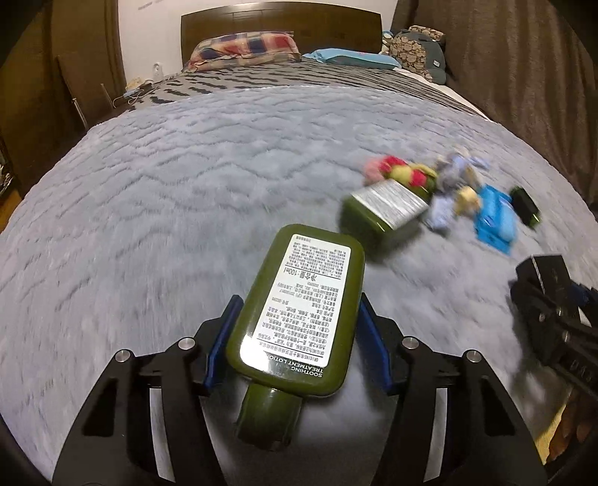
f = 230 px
Q1. From the camera's point of view, is the surface at (269, 313) more than 1 inch away?
(1) Yes
(2) No
A1. (1)

Q2. I want to know how far the surface at (171, 194) is from the camera.
(1) 7.1 inches
(2) 12.0 inches
A2. (1)

Q3. Say which is nearer to the lens: the surface at (176, 191) or the surface at (351, 121).
(1) the surface at (351, 121)
(2) the surface at (176, 191)
A3. (2)

Q4. Say the depth of the surface at (256, 190).
(1) 1.5 inches
(2) 7.3 inches
(3) 3.3 inches
A4. (2)

Q5. Does the surface at (407, 255) sit beyond the 4 inches mark from the camera?
(1) No
(2) Yes
A5. (2)

Q6. What distance separates the surface at (351, 121) from the surface at (256, 190)?
(1) 5.9 inches
(2) 8.5 inches
(3) 4.2 inches
(4) 2.9 inches
A6. (2)

Q7. The surface at (342, 227) — depth?
(1) 6.0 inches
(2) 2.9 inches
(3) 12.6 inches
A7. (1)

